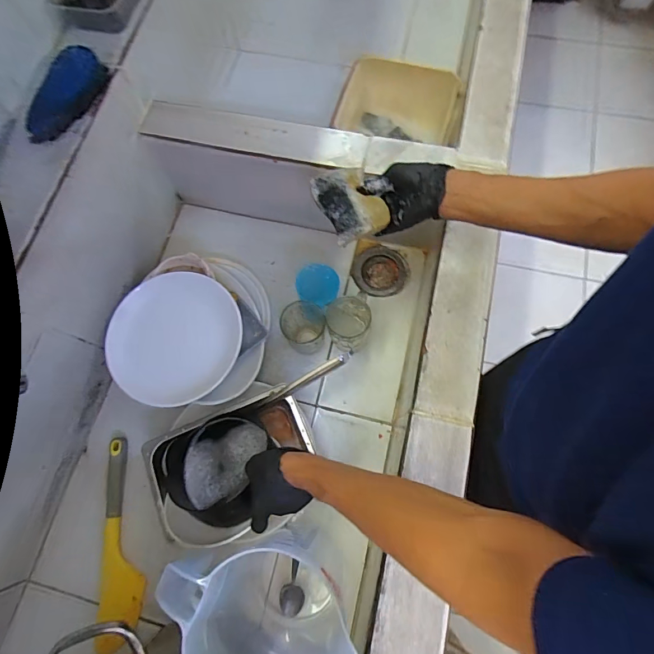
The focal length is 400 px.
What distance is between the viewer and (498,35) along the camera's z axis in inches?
29.68

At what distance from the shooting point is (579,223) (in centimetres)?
41.8

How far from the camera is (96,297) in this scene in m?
0.734

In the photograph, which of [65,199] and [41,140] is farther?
[65,199]

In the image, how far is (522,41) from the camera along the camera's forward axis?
0.707 m

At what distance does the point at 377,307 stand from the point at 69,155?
583 mm

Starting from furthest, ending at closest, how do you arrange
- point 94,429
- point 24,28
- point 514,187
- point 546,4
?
point 546,4 → point 94,429 → point 24,28 → point 514,187

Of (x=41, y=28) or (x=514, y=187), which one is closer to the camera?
(x=514, y=187)

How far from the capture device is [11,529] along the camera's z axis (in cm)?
64.5

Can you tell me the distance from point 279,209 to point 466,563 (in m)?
0.708

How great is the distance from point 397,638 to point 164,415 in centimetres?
51.8

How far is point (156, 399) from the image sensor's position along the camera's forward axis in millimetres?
654

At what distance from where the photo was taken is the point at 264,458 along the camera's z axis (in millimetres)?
507

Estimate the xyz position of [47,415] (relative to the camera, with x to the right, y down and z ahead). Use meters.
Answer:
(-0.475, 0.151, 0.672)

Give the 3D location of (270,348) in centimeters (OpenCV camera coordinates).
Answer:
(-11.0, 4.2, 76.5)

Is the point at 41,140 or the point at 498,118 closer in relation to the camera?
the point at 41,140

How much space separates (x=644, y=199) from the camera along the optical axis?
38.7 cm

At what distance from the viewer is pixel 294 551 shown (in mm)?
454

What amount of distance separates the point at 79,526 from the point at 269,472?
48.2 centimetres

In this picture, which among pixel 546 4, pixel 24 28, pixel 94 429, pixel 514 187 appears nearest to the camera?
pixel 514 187

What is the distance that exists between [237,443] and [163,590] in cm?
23.0

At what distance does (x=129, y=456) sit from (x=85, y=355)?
0.201m

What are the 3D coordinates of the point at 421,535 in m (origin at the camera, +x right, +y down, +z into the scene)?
(0.070, 0.154, 0.292)
